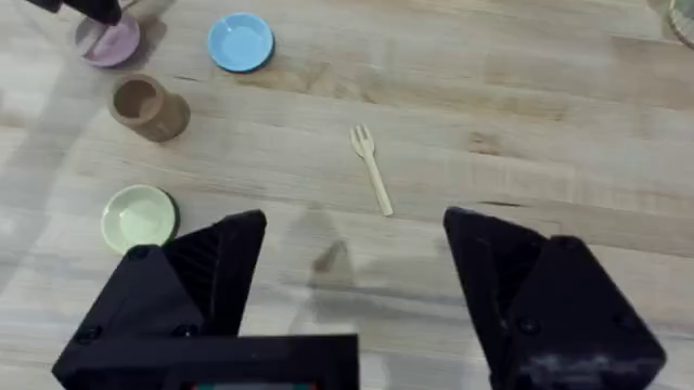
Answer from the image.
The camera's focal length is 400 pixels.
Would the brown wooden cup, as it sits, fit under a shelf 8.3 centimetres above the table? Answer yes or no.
Yes
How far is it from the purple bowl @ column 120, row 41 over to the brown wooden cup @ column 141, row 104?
10.3 centimetres
